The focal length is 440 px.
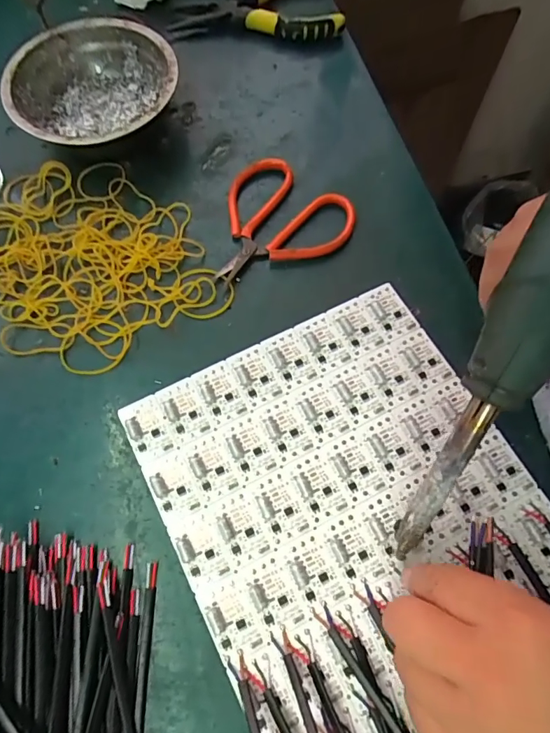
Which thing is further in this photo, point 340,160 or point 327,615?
point 340,160

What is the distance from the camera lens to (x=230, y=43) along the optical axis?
15.47 inches

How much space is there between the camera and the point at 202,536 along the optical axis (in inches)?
9.65

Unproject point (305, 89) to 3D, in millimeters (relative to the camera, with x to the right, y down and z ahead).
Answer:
(24, -225, 378)

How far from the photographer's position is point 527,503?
0.837 ft

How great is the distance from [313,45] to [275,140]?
0.10 metres

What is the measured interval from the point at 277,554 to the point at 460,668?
0.11m

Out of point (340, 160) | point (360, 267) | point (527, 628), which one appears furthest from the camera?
point (340, 160)

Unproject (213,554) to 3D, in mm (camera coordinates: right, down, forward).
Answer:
(-35, 108, 241)

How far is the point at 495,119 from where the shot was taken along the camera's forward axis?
35.68 inches

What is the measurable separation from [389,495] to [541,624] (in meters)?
0.11

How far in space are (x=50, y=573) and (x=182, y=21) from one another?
44.8 cm

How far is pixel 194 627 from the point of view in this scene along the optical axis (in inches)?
8.94

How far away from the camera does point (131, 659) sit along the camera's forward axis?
21.7 cm

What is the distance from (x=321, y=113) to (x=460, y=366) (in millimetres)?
234

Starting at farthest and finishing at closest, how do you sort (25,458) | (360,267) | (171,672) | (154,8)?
(154,8), (360,267), (25,458), (171,672)

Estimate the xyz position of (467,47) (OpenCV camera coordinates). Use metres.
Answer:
(0.291, -0.483, 0.719)

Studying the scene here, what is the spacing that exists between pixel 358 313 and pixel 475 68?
698mm

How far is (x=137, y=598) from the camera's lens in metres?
0.23

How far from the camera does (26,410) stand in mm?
277

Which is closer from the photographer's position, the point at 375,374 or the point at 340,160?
the point at 375,374

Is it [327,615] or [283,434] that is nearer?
[327,615]

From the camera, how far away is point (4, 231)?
1.081 feet
